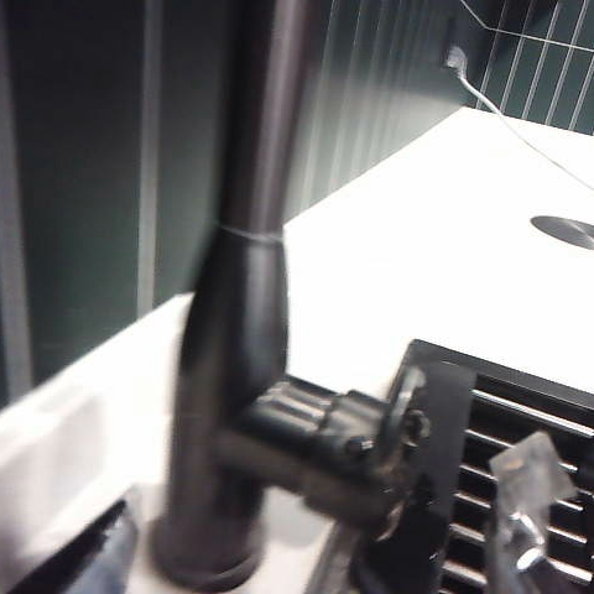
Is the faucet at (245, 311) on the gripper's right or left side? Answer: left
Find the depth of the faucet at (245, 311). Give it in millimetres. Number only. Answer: 174
